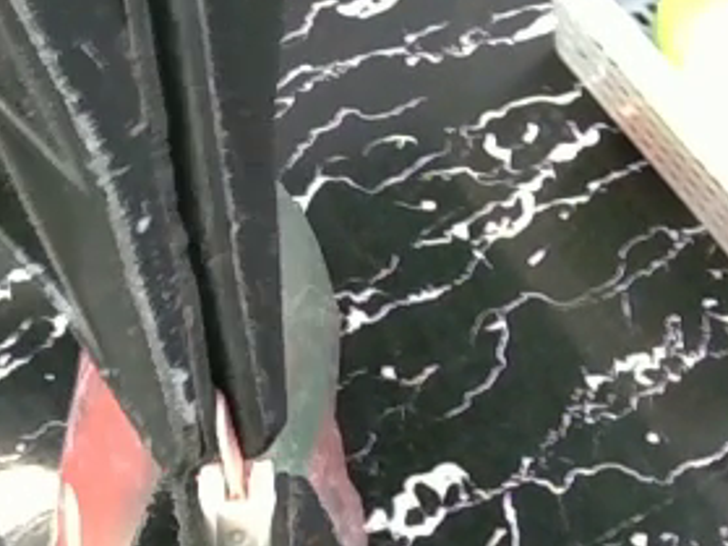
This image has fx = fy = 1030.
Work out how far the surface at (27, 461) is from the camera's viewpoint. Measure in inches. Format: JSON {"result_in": 18}
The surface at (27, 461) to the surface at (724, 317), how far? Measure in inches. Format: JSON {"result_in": 13}
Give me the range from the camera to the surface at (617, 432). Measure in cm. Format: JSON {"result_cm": 49}
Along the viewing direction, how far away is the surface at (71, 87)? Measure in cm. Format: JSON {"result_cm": 10}
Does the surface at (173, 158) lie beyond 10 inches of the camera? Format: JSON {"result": false}
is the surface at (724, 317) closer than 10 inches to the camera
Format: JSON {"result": false}
